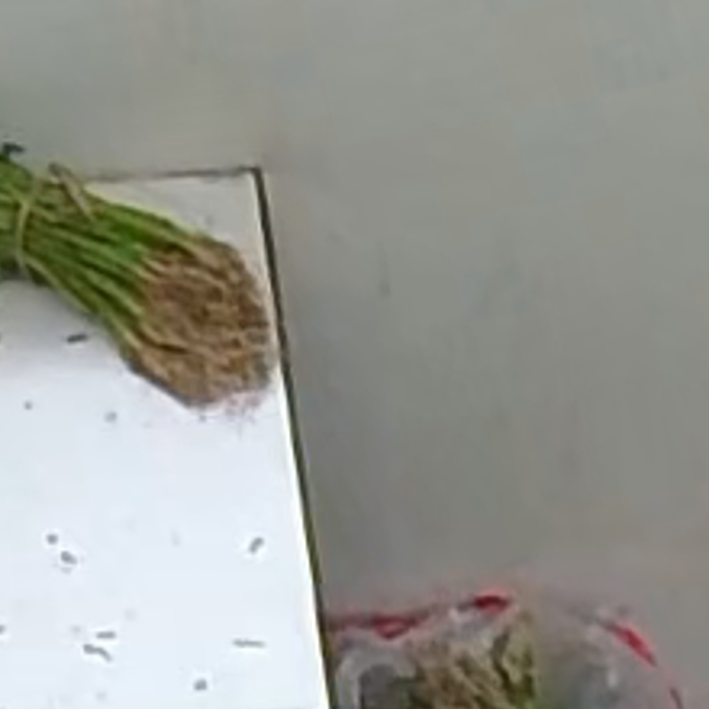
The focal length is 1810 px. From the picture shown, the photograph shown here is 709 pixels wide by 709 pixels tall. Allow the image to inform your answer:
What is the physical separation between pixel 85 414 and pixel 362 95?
0.681ft

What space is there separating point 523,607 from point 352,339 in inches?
12.99

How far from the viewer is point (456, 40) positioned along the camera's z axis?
2.803 feet

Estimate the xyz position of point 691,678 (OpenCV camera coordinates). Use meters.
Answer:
(0.257, 0.248, 1.421)

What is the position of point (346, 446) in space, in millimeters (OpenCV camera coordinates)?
(-5, 55, 1099)

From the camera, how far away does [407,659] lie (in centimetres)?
120.2

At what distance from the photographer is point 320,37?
2.755 ft

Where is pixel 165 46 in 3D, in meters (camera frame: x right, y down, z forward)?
(-0.087, -0.142, 0.827)

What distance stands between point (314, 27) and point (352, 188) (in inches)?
4.34

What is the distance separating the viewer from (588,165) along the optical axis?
3.041 ft

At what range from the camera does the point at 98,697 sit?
729mm

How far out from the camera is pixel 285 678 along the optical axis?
74.5cm

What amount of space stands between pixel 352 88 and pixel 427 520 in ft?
1.313

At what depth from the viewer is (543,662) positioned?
122.2 cm

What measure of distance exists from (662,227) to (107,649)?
15.64 inches

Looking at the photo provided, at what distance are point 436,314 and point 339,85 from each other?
0.179 metres

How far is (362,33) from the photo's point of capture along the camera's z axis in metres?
0.842

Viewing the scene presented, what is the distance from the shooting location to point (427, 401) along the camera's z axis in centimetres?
107.3
